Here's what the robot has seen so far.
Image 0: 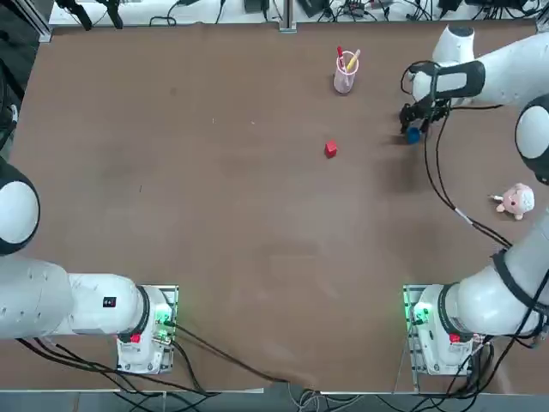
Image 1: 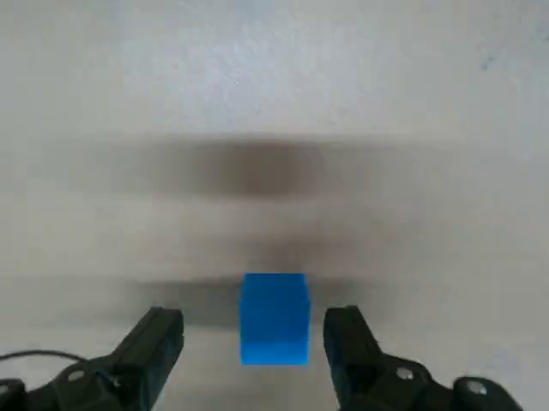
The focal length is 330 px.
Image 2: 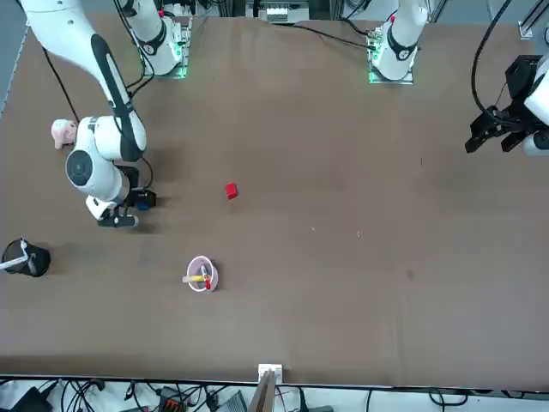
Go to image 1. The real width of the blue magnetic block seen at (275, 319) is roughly 3.5 centimetres.
